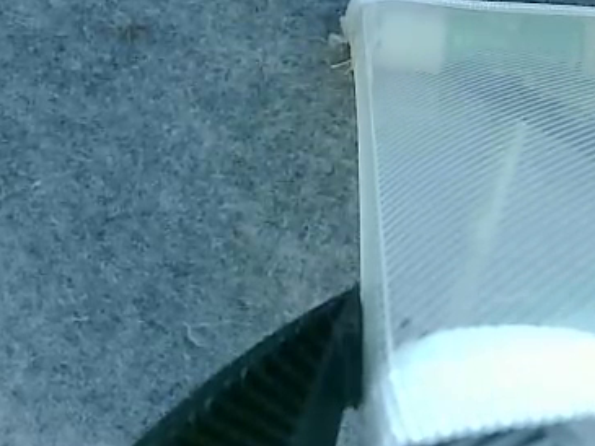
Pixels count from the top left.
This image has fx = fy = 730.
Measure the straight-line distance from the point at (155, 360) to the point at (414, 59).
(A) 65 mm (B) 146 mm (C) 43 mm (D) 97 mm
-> (B)
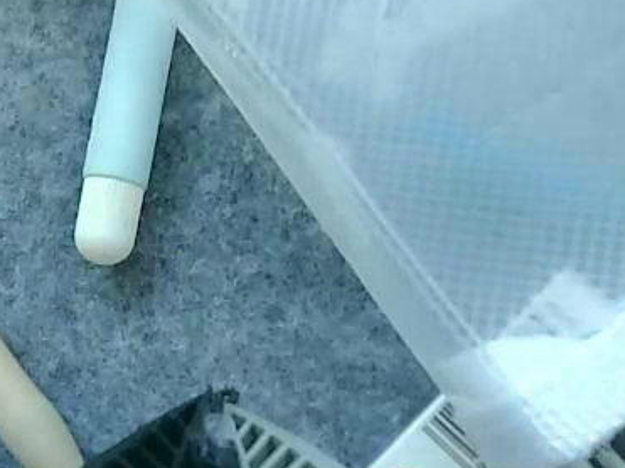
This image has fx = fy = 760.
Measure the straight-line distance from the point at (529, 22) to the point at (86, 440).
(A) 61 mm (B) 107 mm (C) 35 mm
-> (B)
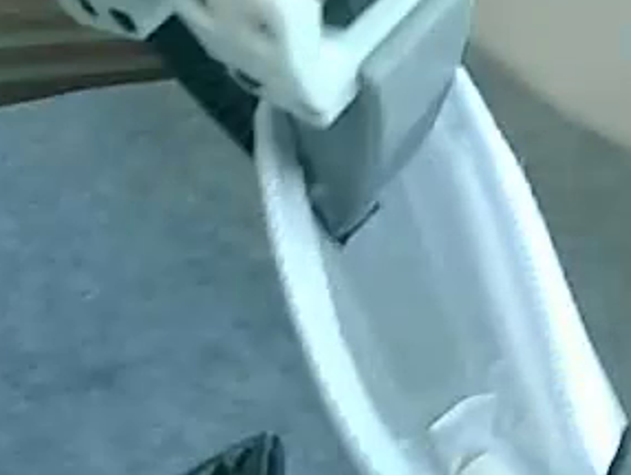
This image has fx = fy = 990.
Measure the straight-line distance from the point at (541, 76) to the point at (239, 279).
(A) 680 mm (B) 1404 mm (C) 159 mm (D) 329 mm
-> (D)
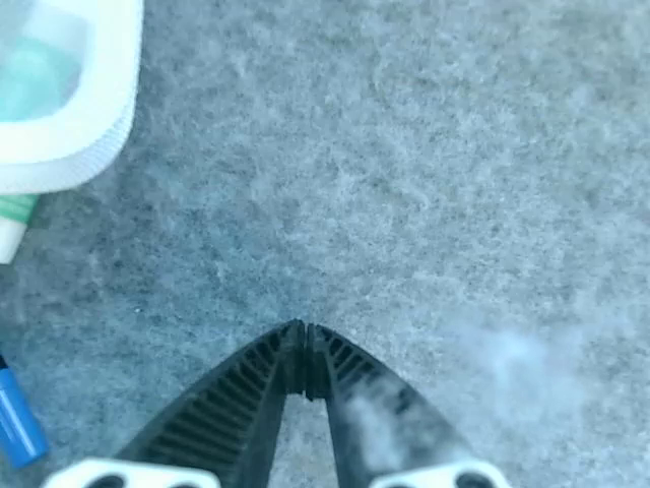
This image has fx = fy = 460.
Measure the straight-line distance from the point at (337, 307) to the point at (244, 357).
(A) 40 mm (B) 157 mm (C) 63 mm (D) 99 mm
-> (A)
